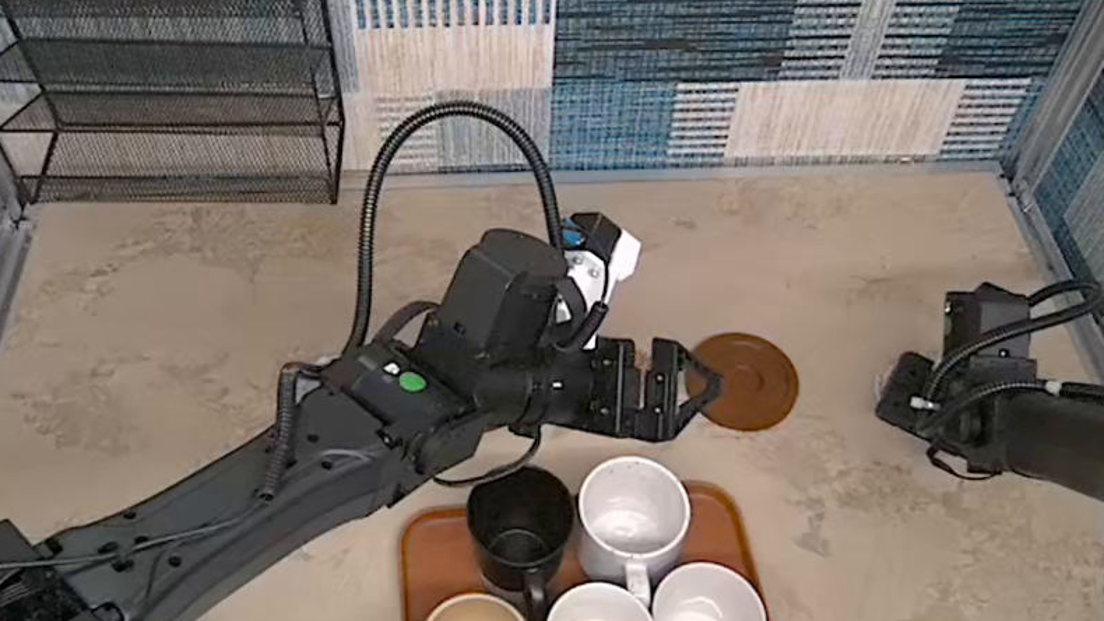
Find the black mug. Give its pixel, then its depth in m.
(520, 516), 0.896 m
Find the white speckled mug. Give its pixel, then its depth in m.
(635, 511), 0.928 m
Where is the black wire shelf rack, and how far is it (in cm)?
(122, 45), 111.5 cm
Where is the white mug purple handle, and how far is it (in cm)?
(710, 620), 86.6 cm
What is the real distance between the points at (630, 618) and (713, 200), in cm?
55.5
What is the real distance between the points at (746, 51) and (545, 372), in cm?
61.2
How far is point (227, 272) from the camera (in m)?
1.15
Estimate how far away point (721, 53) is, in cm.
114.7
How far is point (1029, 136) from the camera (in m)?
1.21
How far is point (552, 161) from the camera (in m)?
1.25
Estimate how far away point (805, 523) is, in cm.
95.5
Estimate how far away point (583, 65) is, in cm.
115.8
